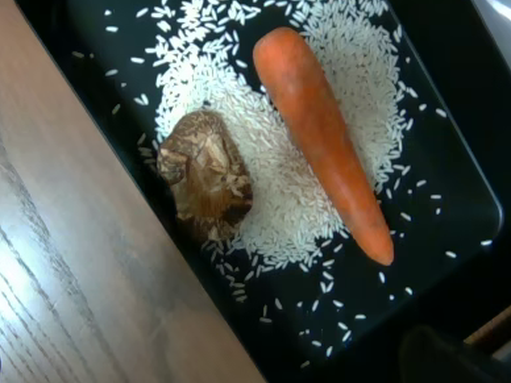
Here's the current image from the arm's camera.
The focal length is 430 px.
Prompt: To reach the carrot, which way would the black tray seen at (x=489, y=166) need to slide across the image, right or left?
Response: Left

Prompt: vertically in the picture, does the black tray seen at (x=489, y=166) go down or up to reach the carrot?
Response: Up

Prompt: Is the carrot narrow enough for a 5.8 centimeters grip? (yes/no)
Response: Yes

